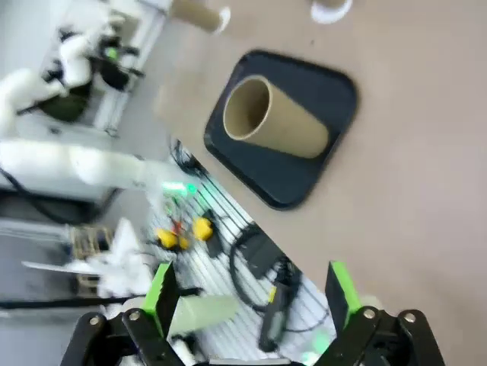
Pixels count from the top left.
the cup located at <251, 112> breadth (centimetres)	7.6
the cup located at <251, 112> depth estimate (centimetres)	39.4
the black tray distance to camera (centimetres)	48.8
